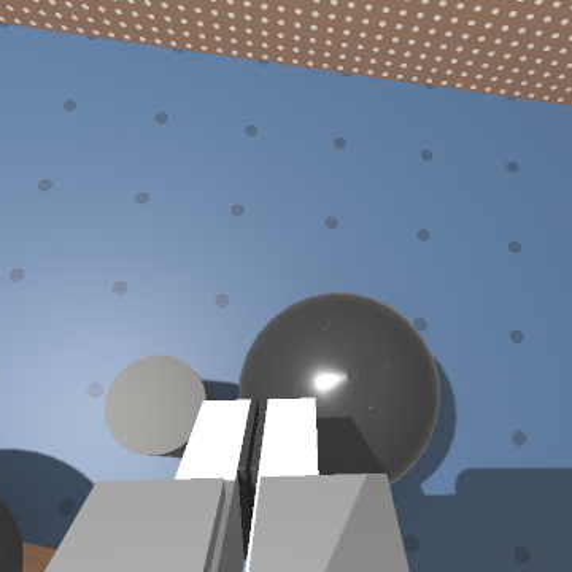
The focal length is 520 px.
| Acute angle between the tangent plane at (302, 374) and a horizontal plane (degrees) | 23 deg |
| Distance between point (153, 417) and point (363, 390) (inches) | 2.5 inches |
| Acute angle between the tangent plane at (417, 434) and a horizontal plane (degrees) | 52 deg |
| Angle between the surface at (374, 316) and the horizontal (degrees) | 40 deg |
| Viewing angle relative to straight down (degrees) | 19 deg |
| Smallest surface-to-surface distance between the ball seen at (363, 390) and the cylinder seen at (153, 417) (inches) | 0.4 inches |
